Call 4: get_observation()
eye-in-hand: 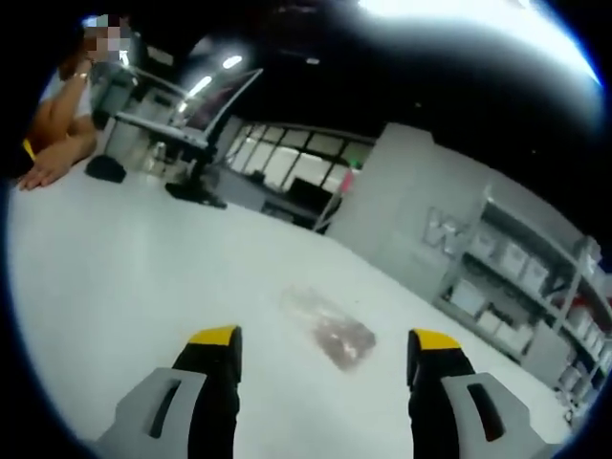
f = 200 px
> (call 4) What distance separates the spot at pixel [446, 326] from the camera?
Looks like 539 mm.
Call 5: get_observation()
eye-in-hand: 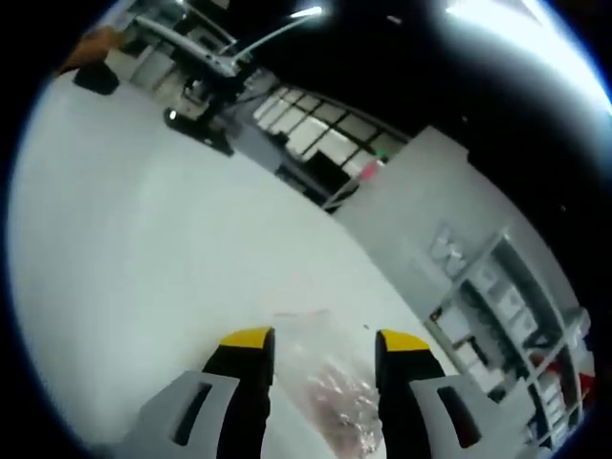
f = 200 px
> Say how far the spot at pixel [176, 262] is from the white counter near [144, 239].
It's about 32 mm.
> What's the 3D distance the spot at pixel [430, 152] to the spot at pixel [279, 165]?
Close to 2143 mm.
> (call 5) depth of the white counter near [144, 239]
I'd say 108 mm.
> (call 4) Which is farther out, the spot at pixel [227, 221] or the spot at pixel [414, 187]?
The spot at pixel [414, 187] sits farther back.
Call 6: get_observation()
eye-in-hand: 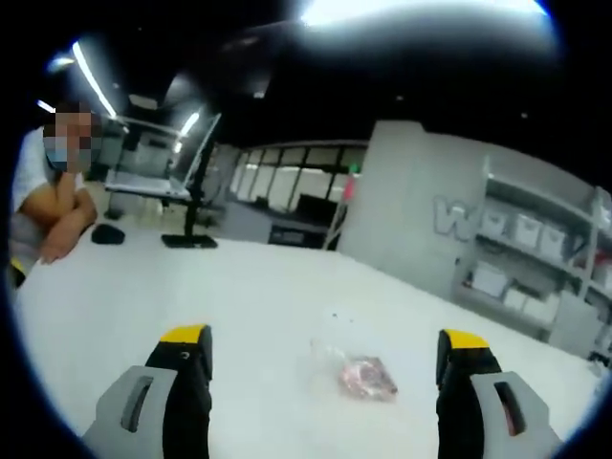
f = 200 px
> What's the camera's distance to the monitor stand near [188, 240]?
I'd estimate 506 mm.
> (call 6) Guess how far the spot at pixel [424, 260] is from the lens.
Its depth is about 2174 mm.
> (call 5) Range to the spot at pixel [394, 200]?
It's roughly 2537 mm from the lens.
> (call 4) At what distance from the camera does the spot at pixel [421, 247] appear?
About 2274 mm from the camera.
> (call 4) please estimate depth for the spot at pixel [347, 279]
Roughly 525 mm.
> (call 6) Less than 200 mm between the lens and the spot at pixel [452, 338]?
yep
